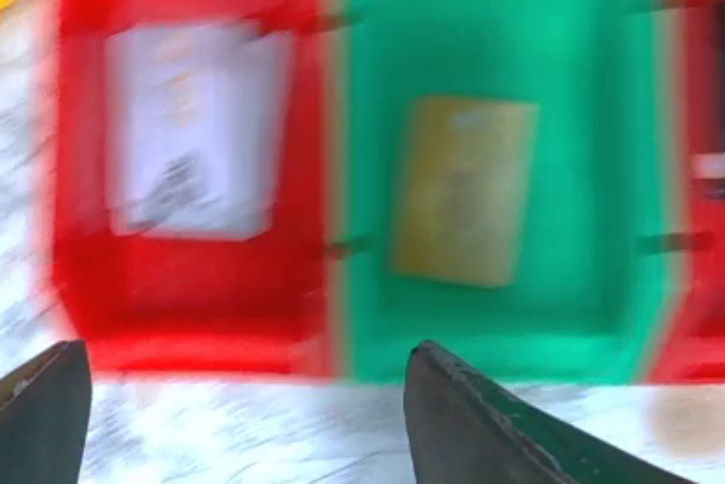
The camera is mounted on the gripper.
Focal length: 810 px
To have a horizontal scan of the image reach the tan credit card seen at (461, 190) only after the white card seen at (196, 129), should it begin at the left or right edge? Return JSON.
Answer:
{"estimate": "left"}
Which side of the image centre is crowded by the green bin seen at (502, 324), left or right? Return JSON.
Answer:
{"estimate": "right"}
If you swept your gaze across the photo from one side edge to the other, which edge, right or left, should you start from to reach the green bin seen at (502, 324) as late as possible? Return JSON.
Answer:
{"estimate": "left"}
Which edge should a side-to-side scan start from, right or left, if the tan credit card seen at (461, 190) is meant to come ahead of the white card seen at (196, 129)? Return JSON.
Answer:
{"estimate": "right"}
